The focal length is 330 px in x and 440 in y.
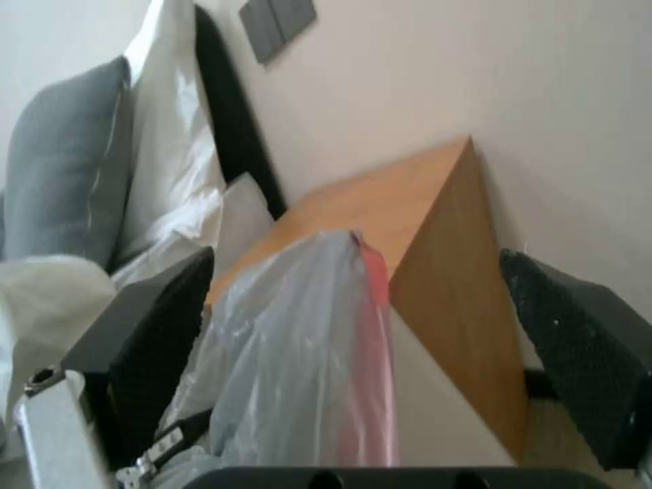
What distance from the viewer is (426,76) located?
548 millimetres

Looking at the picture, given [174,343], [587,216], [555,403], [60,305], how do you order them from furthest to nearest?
[555,403] → [587,216] → [60,305] → [174,343]

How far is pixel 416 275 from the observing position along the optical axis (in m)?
0.367

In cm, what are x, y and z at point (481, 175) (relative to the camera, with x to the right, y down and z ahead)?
(26.7, -8.9, 56.1)

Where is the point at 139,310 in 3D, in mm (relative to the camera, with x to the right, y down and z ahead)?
(-48, 13, 84)

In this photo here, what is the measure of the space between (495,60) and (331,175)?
35.9 centimetres

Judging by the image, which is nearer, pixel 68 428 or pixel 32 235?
pixel 68 428

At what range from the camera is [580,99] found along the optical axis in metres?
0.457

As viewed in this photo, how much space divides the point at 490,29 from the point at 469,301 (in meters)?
0.300

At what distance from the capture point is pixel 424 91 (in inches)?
22.03

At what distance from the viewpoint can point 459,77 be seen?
0.523m

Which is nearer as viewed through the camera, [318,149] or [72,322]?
[72,322]

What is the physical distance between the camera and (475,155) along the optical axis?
1.811 ft

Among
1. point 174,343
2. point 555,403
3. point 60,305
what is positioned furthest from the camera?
point 555,403

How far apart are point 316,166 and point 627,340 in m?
0.695

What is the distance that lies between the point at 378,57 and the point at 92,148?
51.8 cm

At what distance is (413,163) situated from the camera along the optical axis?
57.8 centimetres

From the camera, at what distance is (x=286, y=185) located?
823 mm

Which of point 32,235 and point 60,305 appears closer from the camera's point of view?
point 60,305

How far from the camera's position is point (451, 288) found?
0.431 m

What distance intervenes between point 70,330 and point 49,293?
40 mm

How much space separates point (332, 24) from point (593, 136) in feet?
1.421

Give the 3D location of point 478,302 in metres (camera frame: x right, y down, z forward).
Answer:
(0.232, 0.066, 0.499)
